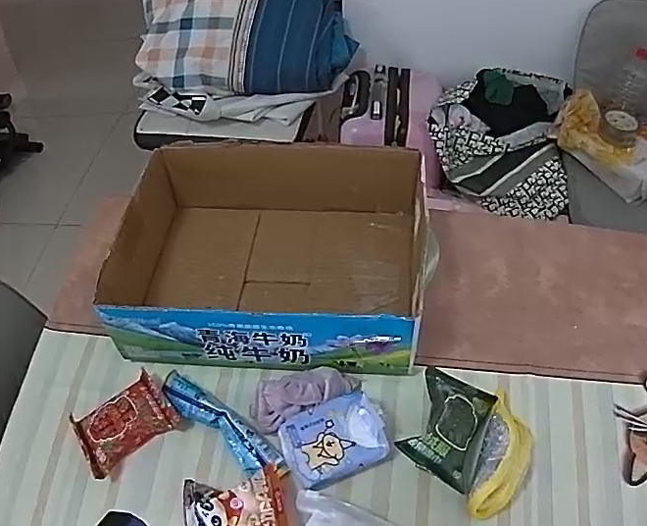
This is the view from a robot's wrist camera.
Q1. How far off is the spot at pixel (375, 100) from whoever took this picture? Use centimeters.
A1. approx. 136.6 cm

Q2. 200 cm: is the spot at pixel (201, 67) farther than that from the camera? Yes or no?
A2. no

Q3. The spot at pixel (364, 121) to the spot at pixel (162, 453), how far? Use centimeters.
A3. approx. 92.1 cm

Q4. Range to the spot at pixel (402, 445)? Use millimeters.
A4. approx. 565 mm

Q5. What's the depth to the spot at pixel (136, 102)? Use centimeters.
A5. approx. 233.5 cm

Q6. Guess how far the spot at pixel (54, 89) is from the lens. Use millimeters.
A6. approx. 2485 mm

